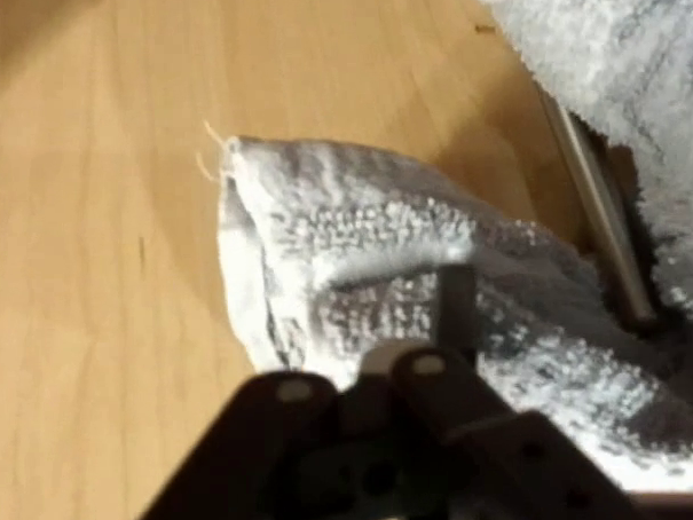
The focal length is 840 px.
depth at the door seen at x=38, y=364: 22.7 centimeters
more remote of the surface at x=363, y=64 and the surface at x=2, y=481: the surface at x=363, y=64
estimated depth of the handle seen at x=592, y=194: 20.0 centimeters
